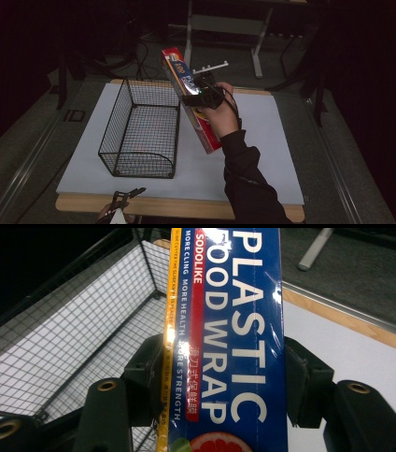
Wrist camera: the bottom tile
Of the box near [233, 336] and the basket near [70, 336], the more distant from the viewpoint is the basket.
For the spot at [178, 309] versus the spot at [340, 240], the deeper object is the spot at [340, 240].
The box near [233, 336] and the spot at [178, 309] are 1 in apart.
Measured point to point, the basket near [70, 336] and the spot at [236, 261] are 16 in apart.
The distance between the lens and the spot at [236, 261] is 4 in.
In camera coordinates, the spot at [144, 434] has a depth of 12 in.
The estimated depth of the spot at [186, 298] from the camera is 4 in.
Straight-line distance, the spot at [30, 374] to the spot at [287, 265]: 58 in.
